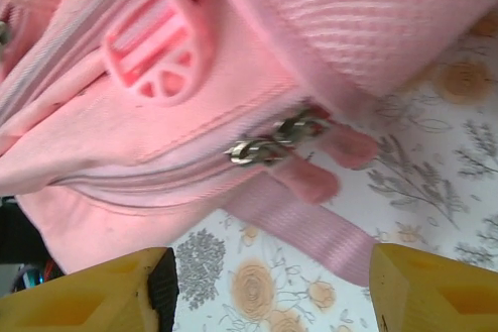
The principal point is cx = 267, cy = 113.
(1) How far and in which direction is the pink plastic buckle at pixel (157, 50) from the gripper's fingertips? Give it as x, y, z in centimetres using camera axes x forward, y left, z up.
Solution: (2.8, 3.5, 5.5)
